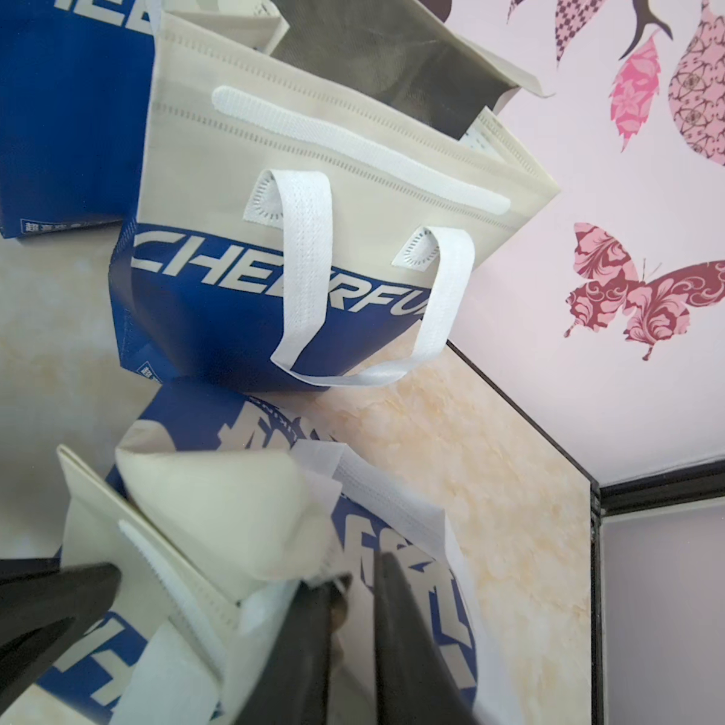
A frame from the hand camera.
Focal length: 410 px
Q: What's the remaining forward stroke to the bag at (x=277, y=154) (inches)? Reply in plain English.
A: The gripper's remaining advance to be level with the bag at (x=277, y=154) is 4.9 inches.
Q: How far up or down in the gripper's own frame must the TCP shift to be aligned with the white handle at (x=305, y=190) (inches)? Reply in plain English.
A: For the arm to point straight at the white handle at (x=305, y=190), its up/down shift in the gripper's frame is 2.6 inches up.
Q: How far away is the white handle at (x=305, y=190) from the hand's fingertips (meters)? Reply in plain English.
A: Right now, the white handle at (x=305, y=190) is 0.139 meters from the gripper tips.
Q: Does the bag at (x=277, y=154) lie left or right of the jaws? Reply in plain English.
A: To reach the bag at (x=277, y=154), the hand has to go left.
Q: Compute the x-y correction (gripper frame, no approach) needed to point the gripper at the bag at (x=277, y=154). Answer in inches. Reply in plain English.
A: The in-plane displacement from the gripper axis to the bag at (x=277, y=154) amounts to 1.3 inches left and 3.1 inches up.
